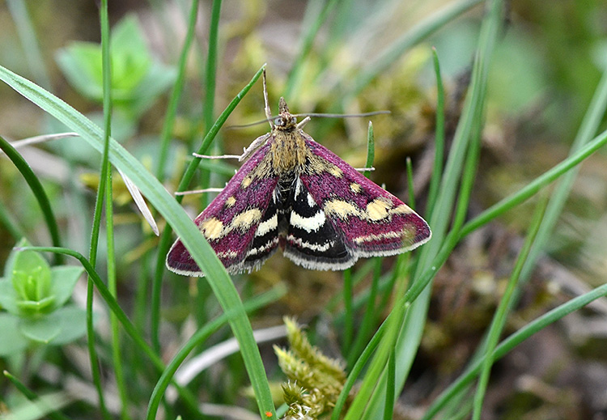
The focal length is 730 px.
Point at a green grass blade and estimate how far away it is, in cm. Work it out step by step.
Location: (183, 188)
Edges: (154, 336), (263, 66)
Apparent size = √((263 − 154)² + (336 − 66)²) = 291 px
Actual size ≈ 1.5 cm
Depth = focal length × actual size ÷ apparent size = 730 × 1.5 ÷ 291 = 3.8 cm
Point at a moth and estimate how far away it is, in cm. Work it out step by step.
Location: (299, 209)
Edges: (205, 209), (426, 223)
Apparent size = √((426 − 205)² + (223 − 209)²) = 221 px
Actual size ≈ 1.2 cm
Depth = focal length × actual size ÷ apparent size = 730 × 1.2 ÷ 221 = 4.0 cm
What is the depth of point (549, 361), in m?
0.05
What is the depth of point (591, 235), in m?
0.06
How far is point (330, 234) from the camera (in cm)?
4.1
